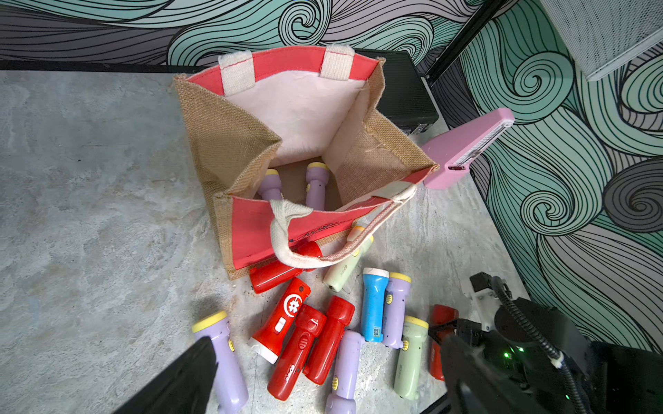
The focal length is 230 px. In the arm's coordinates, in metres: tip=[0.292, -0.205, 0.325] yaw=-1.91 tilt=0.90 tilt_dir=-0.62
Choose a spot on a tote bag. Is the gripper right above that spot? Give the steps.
Tote bag: at (230, 143)
Spot straight below the gripper: (263, 318)
Gap right in the image ≈ -0.068 m
Gap up in the image ≈ 0.178 m
Image right, in the arm's axes = (cos(yaw), sin(yaw)) = (cos(-1.91), sin(-1.91)) = (-0.333, -0.943)
Image up, in the arm's axes = (-sin(yaw), cos(yaw)) = (0.943, -0.333)
Move = gap right · image right + gap up · image up = -0.068 · (-0.333, -0.943) + 0.178 · (0.943, -0.333) = (0.190, 0.005) m
Target = tip + move = (0.292, -0.205) + (0.190, 0.005) = (0.482, -0.200) m
Distance to move = √(0.190² + 0.005²) = 0.190 m
Lined up (within 0.02 m)? 0.190 ≥ 0.02, so no
